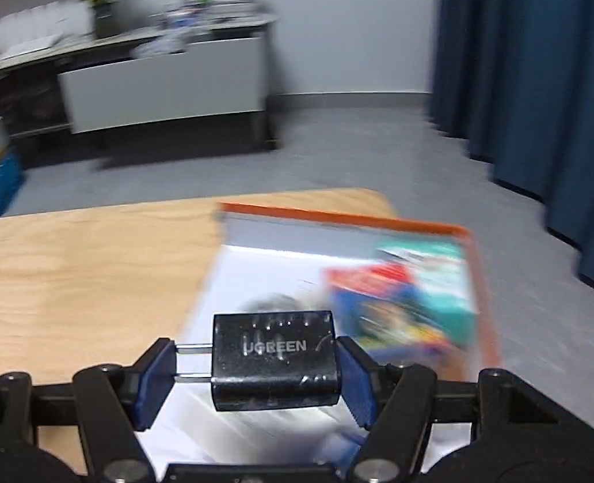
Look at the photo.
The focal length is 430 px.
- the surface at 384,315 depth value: 0.8 ft.
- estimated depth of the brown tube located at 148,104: No brown tube visible.
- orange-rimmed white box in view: YES.
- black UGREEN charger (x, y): 274,358
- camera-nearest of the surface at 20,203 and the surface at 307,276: The surface at 307,276.
